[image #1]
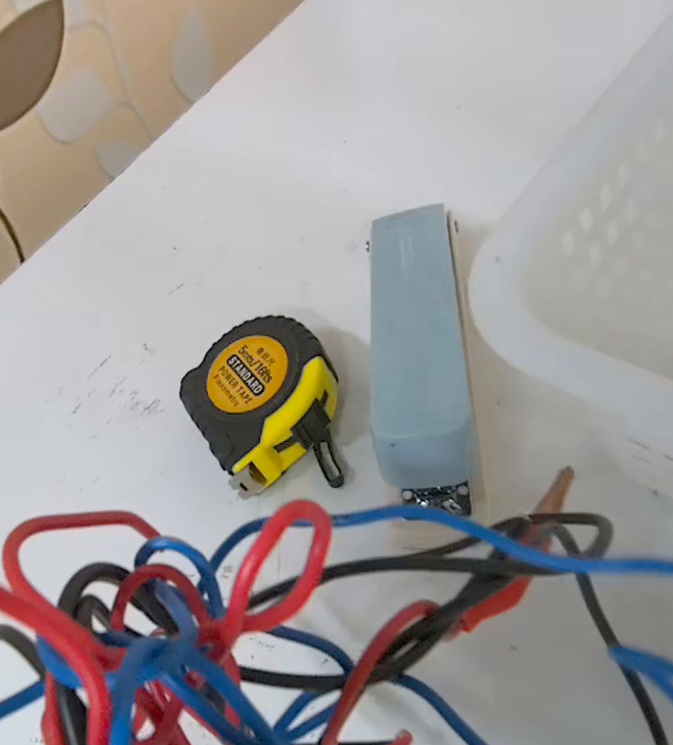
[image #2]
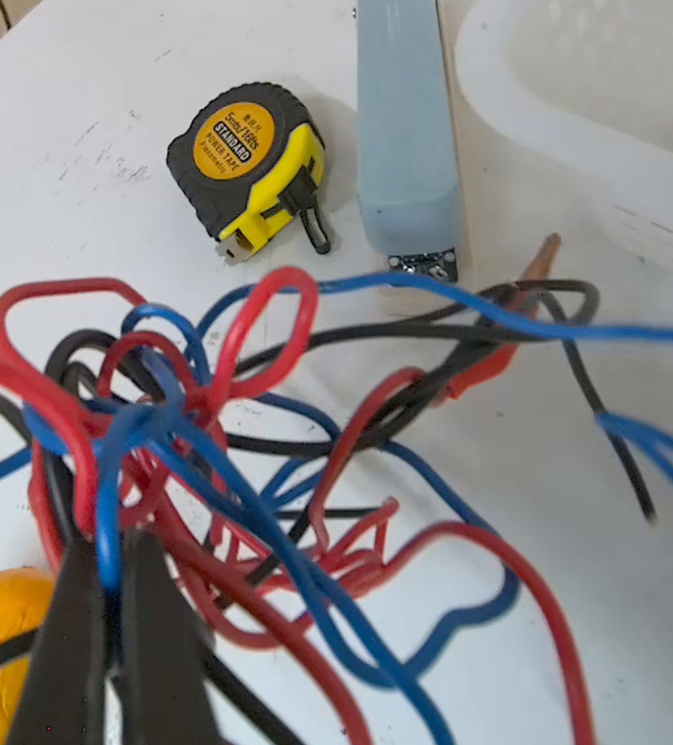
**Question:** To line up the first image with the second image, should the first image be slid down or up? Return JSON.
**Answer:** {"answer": "up"}

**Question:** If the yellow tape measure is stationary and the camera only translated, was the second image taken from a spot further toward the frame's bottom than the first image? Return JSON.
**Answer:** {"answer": "yes"}

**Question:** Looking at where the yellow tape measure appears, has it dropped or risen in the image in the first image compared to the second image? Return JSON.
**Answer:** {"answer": "dropped"}

